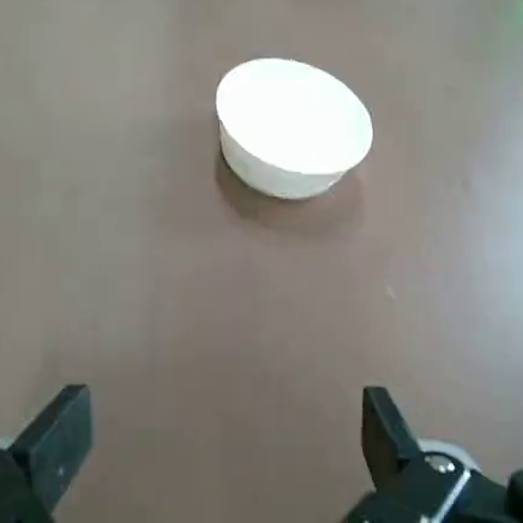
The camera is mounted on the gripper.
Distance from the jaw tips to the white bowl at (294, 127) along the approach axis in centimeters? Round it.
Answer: 22
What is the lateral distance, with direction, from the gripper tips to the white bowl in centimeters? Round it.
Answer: right: 4
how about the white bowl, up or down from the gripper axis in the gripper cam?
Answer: up
